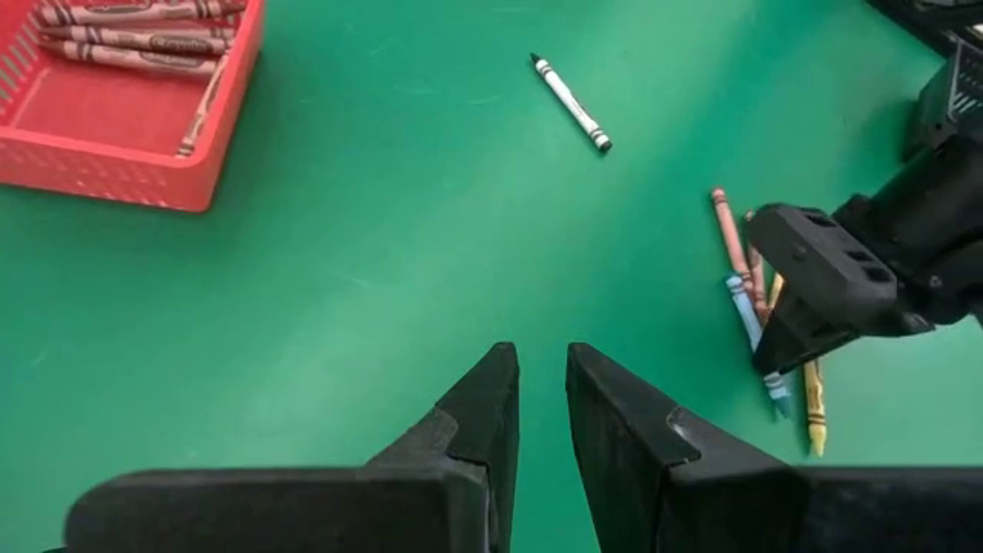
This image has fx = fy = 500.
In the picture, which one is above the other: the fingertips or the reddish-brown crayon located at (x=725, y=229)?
the reddish-brown crayon located at (x=725, y=229)
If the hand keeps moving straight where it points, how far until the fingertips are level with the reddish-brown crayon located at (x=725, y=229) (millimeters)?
233 millimeters
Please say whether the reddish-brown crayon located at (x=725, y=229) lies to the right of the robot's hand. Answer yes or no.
yes
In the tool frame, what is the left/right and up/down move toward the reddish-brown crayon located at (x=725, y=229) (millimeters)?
right by 145 millimeters, down by 27 millimeters
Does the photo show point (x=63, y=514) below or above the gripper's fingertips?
below
